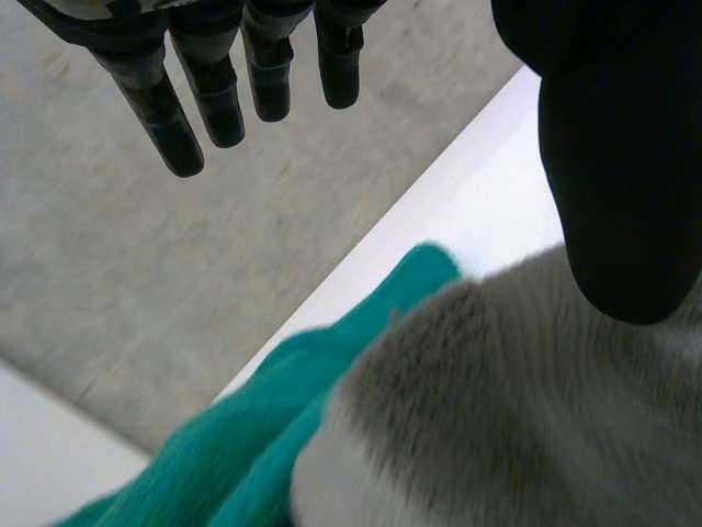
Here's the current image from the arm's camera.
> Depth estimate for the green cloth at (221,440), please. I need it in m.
About 0.186 m.
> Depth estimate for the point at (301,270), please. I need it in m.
About 0.602 m.
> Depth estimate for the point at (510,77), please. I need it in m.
About 0.627 m.
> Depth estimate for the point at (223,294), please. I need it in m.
About 0.583 m.
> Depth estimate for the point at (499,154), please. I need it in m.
About 0.429 m.
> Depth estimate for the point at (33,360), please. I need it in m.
About 0.541 m.
